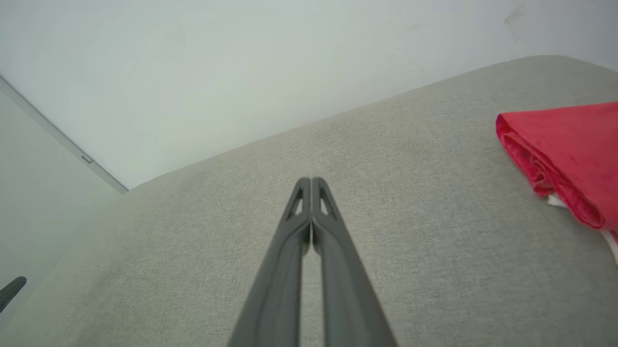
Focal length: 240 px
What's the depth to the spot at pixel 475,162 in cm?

About 24.7 cm

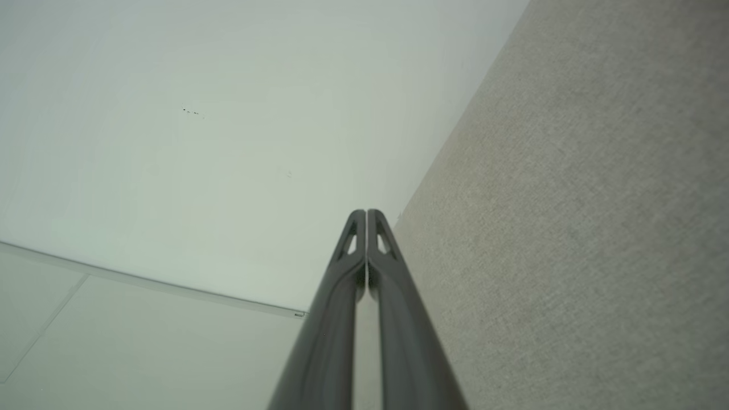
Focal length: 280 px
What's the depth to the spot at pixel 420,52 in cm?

About 53.4 cm

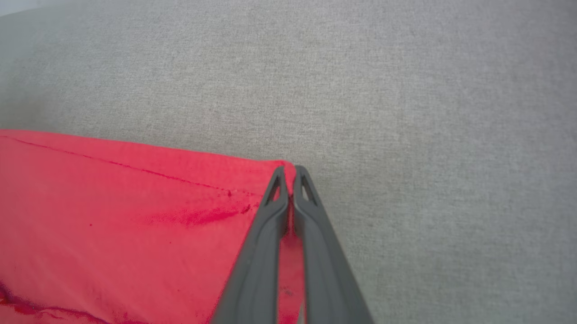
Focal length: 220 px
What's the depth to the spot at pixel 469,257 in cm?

About 14.3 cm

